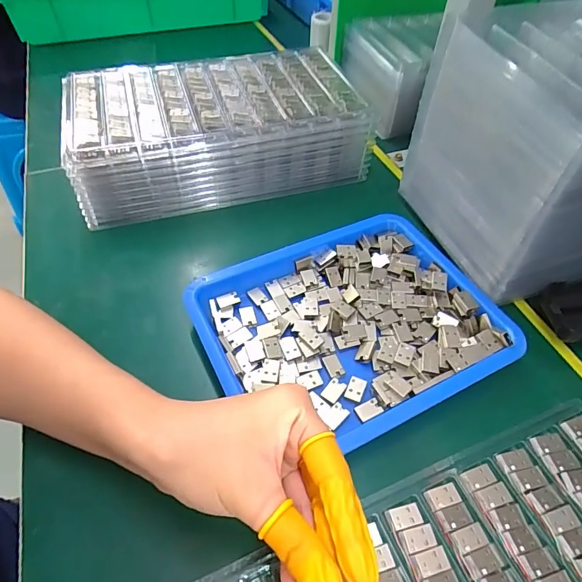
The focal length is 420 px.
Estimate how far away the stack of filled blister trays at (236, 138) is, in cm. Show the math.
Opposite edges: (59, 159), (368, 105)
Actual span ≈ 33.6 cm
Apparent span = √((368 − 59)² + (159 − 105)²) = 314 px
Distance = focal length × actual span / apparent span = 420 × 33.6 / 314 = 44.9 cm
